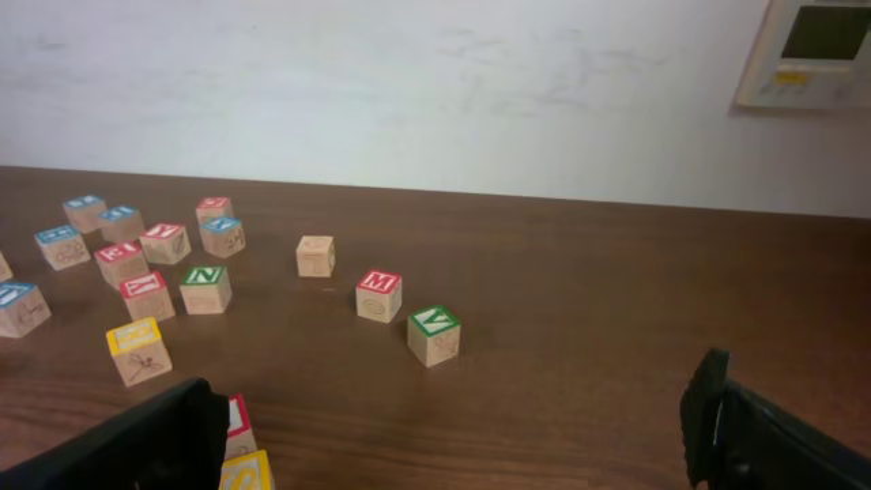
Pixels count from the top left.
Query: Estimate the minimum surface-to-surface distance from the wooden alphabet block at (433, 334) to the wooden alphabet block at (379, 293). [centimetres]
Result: Around 3.2cm.
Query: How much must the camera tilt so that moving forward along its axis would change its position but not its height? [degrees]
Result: Around 30 deg.
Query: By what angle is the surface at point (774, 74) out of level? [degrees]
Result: Around 89 deg.
